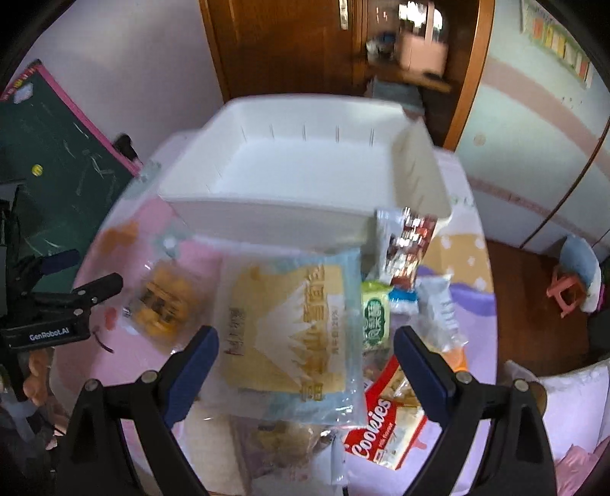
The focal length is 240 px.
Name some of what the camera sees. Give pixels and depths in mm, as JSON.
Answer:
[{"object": "large pale-blue bag", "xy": [293, 335], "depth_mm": 169}]

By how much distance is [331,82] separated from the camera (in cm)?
104.9

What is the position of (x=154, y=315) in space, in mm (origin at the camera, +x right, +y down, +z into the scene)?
(-154, 53, 196)

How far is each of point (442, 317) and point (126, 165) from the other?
0.797 metres

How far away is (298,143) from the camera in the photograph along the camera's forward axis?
1.221 ft

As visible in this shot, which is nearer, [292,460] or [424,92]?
[292,460]

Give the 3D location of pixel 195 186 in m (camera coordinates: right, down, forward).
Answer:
(-0.151, -0.105, 0.282)

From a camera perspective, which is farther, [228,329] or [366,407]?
[228,329]

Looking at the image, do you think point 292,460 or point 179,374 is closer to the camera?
point 179,374

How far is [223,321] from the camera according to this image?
0.595 feet

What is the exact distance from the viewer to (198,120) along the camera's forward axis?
42.87 inches

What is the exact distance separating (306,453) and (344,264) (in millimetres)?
165

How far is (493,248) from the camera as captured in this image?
993mm

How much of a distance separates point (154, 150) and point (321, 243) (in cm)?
108.8

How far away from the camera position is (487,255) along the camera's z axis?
25.1 cm

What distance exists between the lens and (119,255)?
288mm

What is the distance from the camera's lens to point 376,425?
149mm

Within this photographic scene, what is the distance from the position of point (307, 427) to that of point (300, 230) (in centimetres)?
18.2
